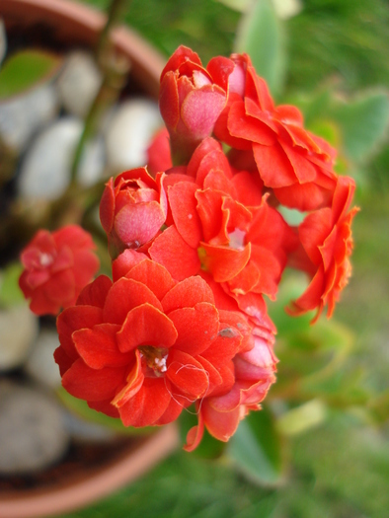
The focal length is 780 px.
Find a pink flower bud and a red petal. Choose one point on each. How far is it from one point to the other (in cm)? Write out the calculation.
Pink flower bud: at (189, 103), depth: about 7.5 cm
Red petal: at (186, 212), depth: about 7.3 cm
Gap in the image plane: about 1.1 cm
Depth gap = 7.5 - 7.3 = 0.2 cm
Distance = sqrt(gap in the image plane^2 + depth gap^2) = sqrt(1.1^2 + 0.2^2) = 1.1 cm
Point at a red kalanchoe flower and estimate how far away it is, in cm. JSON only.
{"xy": [147, 342], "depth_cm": 6.8}
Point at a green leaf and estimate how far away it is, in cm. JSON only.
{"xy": [99, 415], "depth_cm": 11.4}
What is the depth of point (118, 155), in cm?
14.9
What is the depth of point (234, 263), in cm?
7.2
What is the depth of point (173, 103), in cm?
7.6
